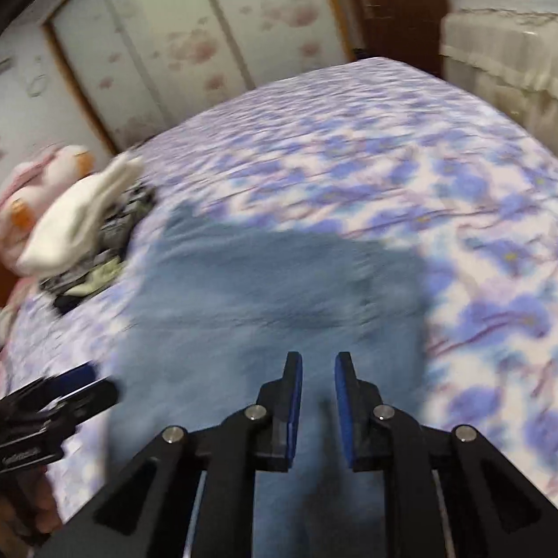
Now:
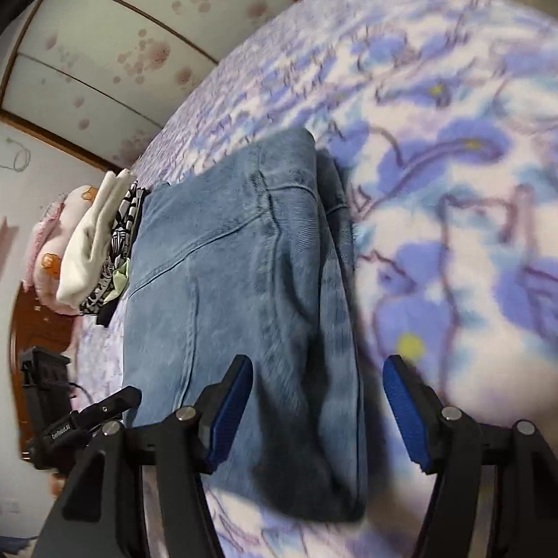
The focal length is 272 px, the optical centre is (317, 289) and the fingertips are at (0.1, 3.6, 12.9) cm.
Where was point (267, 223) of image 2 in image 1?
[369, 337]
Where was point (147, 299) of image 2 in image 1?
[166, 344]
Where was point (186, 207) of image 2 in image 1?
[242, 262]
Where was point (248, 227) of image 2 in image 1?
[341, 329]
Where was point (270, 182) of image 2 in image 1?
[384, 297]
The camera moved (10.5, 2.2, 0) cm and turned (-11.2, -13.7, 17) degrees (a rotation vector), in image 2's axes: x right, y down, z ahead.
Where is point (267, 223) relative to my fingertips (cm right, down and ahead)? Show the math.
Match in image 1: (369, 337)
Lens distortion: small
With the camera's turn undone = (369, 337) rotated by (11.2, 13.7, -17) degrees = (444, 257)
Parallax in x = 444 - 267 = 177 px
Pixels from centre = 444 - 317 = 127 px
Depth = (focal length × move right - pixels from centre × move ahead) / parallax = (272 × 10.5 - 127 × 0) / 177 = (2856 - 0) / 177 = 2856 / 177 = 16.1 cm
Right of the camera = (x - centre x) × depth / focal length = (267 - 317) × 16.1 / 272 = -3.0 cm
Down from the camera = (y - centre y) × depth / focal length = (223 - 289) × 16.1 / 272 = -3.9 cm
Offset = (right, down, depth) - fingertips = (-3.0, -3.9, 16.1) - (0.1, 3.6, 12.9) = (-3.1, -7.5, 3.2) cm
Between the fingers? no
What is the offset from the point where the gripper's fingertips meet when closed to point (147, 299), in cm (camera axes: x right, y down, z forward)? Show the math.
Match in image 1: (166, 344)
Lens distortion: too large to triangulate
Estimated depth ≈ 23.1 cm
Right of the camera ≈ -16.8 cm
Down from the camera ≈ 1.0 cm
Offset = (right, down, depth) - fingertips = (-16.8, 1.0, 23.1) - (0.1, 3.6, 12.9) = (-16.9, -2.6, 10.2) cm
Between the fingers? no
